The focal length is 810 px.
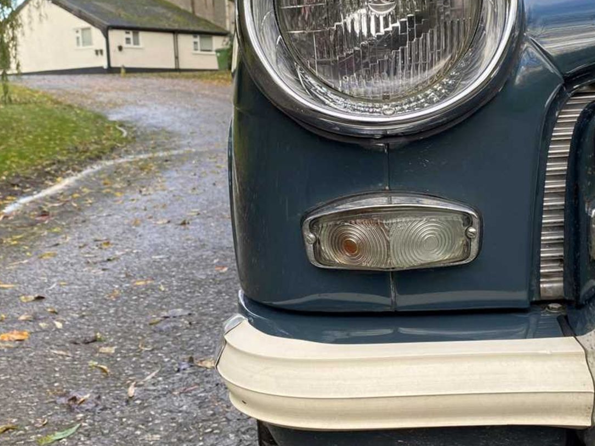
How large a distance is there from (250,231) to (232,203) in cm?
13

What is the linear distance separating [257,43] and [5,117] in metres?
11.7

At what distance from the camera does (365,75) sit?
1292 millimetres

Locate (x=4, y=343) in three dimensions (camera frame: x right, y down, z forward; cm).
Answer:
(-121, 50, 352)

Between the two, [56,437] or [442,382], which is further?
[56,437]

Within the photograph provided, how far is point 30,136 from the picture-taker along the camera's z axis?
418 inches

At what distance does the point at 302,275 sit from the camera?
1352 millimetres

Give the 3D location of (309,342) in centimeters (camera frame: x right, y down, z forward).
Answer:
(2, 19, 130)

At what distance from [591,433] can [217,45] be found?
44496 millimetres

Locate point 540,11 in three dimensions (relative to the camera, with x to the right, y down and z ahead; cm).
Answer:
(40, -35, 130)

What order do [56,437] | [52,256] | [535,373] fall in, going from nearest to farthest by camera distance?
1. [535,373]
2. [56,437]
3. [52,256]

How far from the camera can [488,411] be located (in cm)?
121

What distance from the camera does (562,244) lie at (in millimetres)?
1311

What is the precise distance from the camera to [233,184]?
1.48 metres

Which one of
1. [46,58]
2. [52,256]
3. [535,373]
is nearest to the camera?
[535,373]

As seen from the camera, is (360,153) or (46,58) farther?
(46,58)

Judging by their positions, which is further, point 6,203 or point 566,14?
point 6,203

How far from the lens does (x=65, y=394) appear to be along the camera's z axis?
2943mm

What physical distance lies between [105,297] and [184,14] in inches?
1694

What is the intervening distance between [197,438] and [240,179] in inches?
53.0

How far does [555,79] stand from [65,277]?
370 centimetres

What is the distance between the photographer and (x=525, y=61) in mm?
1270

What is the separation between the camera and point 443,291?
4.30 ft
